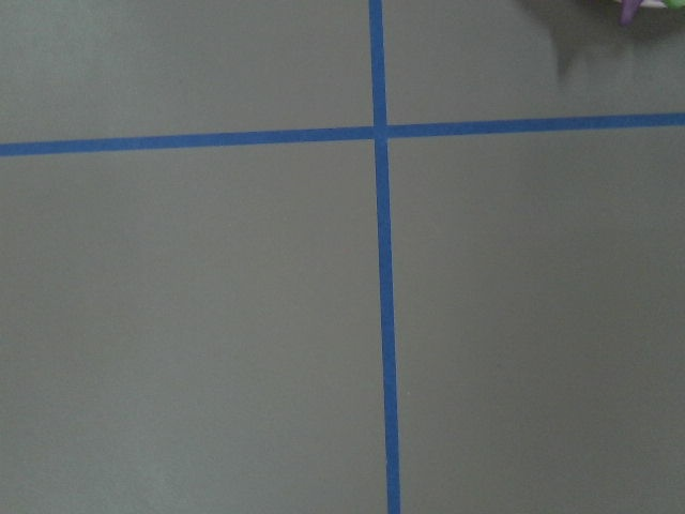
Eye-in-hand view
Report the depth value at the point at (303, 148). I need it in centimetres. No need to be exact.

about 39 cm

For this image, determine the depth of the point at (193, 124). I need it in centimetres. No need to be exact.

about 39 cm

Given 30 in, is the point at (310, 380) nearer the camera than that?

yes

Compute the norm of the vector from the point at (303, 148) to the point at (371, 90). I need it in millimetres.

about 69 mm

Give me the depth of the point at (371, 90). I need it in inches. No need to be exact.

about 15 in

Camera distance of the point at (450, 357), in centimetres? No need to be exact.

about 39 cm

